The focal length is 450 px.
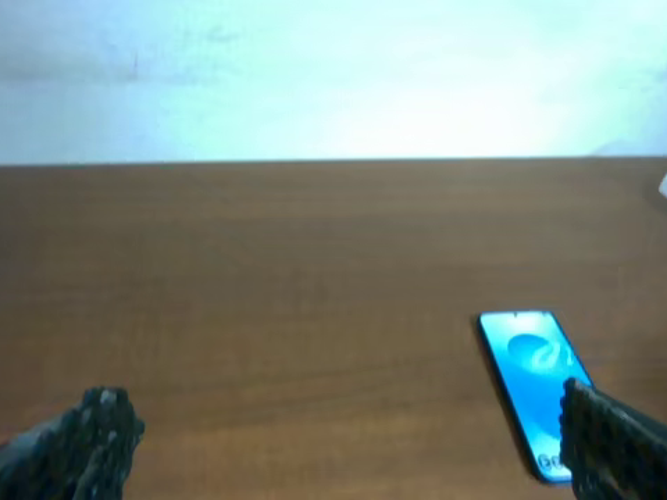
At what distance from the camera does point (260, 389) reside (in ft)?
1.185

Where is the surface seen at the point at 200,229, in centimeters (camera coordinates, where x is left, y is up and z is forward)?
(15.2, 2.3, 52.6)

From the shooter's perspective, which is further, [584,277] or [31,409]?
[584,277]

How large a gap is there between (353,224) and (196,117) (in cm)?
26.8

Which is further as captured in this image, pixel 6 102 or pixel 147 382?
pixel 6 102

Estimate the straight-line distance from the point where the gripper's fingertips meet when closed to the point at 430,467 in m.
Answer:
0.259

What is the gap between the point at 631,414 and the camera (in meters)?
0.074

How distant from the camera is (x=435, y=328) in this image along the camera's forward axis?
0.418 m

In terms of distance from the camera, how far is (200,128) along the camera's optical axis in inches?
24.76

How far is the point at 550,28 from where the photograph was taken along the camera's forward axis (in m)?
0.590

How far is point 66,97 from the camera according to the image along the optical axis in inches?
23.10

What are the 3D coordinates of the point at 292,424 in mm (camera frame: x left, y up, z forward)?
(30, -131, 339)

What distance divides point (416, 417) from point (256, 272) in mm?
218

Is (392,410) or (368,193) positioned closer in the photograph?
(392,410)

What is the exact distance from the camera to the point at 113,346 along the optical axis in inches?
15.41

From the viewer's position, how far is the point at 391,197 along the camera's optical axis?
593 mm

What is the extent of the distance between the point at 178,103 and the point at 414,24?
32.5 centimetres

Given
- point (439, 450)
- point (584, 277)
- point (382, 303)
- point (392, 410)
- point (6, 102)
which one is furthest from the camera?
point (6, 102)

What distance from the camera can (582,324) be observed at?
0.425 meters

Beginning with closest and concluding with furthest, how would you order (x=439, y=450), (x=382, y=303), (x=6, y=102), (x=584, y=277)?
(x=439, y=450), (x=382, y=303), (x=584, y=277), (x=6, y=102)

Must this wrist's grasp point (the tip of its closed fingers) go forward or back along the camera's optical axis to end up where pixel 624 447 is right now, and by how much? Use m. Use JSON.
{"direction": "back", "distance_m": 0.023}

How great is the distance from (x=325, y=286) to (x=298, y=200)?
165 millimetres

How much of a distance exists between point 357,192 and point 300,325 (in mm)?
246

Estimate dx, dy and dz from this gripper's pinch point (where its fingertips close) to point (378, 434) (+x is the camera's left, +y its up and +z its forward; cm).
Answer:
(-3.1, -10.3, 23.9)

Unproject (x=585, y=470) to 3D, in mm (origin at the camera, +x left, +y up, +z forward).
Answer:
(-49, -43, 85)

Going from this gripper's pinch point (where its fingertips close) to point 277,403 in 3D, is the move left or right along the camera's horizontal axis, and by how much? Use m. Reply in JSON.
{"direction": "left", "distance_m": 0.047}

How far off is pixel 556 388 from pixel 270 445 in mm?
232
